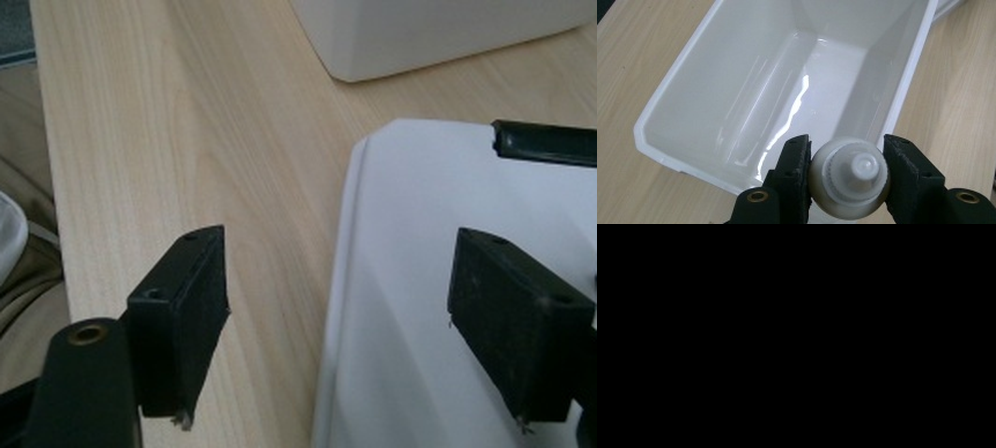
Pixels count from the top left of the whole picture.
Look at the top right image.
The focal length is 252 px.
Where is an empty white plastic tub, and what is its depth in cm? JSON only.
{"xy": [667, 101], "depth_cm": 20.7}
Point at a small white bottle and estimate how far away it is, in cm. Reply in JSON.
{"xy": [848, 178], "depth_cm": 8.1}
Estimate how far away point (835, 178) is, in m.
0.084
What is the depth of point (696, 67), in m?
0.225
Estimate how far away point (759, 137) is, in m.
0.319
